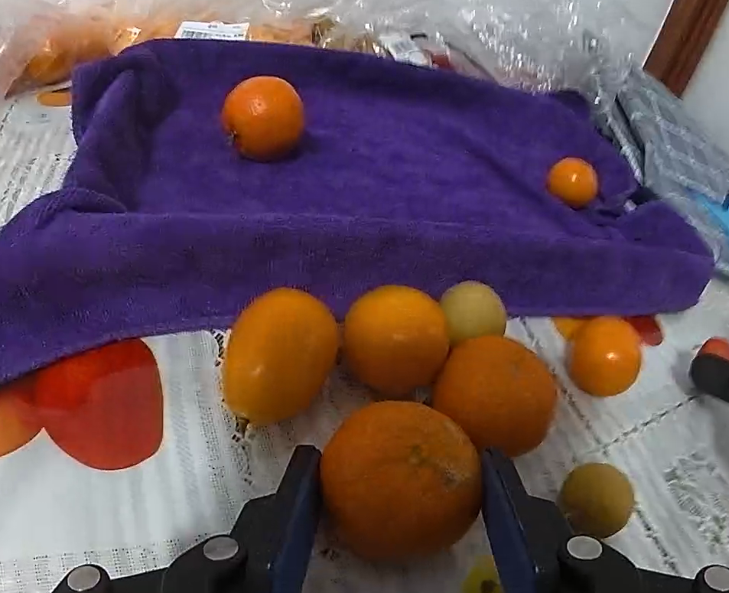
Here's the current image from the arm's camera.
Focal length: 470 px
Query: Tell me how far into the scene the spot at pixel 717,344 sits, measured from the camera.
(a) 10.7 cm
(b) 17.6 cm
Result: b
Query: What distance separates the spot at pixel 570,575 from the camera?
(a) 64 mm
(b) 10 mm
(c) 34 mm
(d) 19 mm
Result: a
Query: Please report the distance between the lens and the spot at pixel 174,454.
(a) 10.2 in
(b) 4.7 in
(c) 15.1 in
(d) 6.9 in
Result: b
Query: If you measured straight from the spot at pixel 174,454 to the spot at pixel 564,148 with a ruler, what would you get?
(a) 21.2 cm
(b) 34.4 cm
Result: b
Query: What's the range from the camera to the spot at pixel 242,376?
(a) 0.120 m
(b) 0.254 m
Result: a
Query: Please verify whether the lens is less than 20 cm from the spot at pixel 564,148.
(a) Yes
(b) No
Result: b
